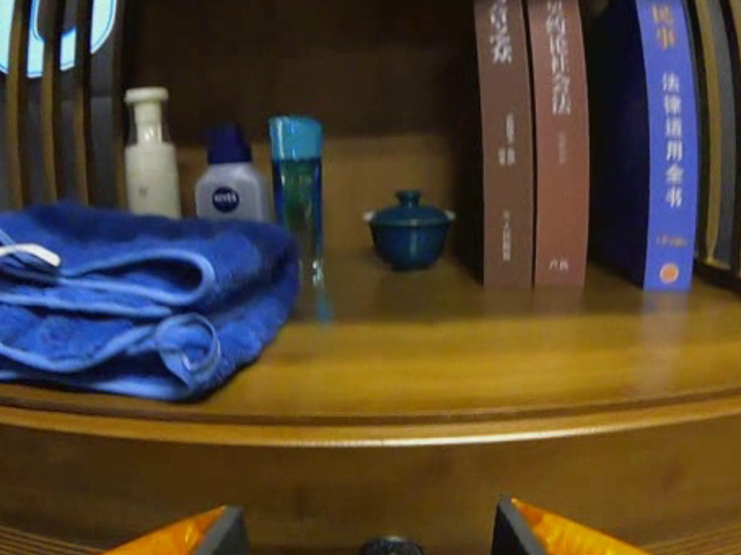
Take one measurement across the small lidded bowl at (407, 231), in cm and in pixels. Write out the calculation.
Real size ≈ 6.3 cm
Edge pixels: (376, 210), (441, 254)
Size in the image = √((441 - 376)² + (254 - 210)²) = 78 px
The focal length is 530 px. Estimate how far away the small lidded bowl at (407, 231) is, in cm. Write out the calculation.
Distance = focal length × real size / size in the image = 530 × 6.3 / 78 = 42.8 cm
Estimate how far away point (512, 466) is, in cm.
18.6
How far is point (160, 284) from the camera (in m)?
0.228
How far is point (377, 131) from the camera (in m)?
0.494
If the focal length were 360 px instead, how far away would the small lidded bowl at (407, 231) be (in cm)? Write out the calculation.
Distance = focal length × real size / size in the image = 360 × 6.3 / 78 = 29.1 cm
